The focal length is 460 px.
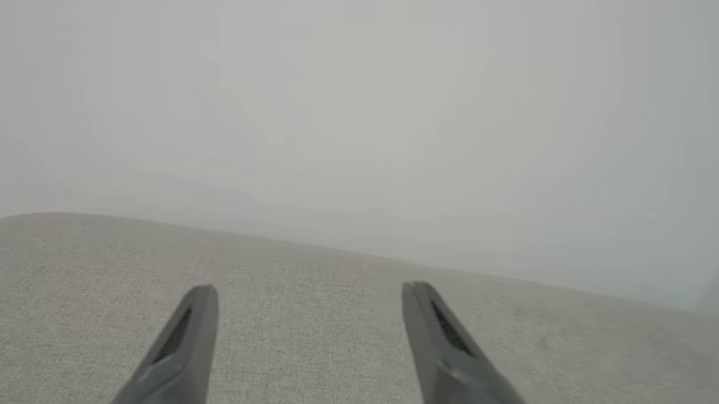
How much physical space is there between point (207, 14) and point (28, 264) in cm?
35.3

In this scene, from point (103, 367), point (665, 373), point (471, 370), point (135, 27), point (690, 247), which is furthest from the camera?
point (690, 247)

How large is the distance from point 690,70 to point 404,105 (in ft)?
1.263

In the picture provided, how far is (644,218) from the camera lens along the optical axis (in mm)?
750

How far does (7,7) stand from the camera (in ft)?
1.744

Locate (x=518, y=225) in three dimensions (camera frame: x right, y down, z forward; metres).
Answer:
(0.241, 0.037, 0.730)

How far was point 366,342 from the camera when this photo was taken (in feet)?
1.168

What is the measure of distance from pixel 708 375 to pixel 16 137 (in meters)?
0.824

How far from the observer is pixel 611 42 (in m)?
0.636

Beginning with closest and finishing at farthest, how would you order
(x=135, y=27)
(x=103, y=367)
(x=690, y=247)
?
(x=103, y=367) < (x=135, y=27) < (x=690, y=247)

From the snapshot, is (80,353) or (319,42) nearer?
(80,353)

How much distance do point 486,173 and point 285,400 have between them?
49.4cm

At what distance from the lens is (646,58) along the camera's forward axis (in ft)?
2.134

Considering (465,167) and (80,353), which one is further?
(465,167)

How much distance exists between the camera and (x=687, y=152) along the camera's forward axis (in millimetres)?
712

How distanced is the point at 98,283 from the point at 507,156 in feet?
1.788

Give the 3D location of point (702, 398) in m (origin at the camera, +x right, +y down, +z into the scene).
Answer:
(0.273, 0.157, 0.380)

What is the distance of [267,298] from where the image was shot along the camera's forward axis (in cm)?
38.9

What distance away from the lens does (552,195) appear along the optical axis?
0.717 m

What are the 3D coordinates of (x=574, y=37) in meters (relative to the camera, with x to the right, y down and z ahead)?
(0.273, -0.209, 0.628)

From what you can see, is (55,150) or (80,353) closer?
(80,353)

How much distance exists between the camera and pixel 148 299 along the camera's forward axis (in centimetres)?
35.6

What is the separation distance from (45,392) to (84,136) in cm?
44.5
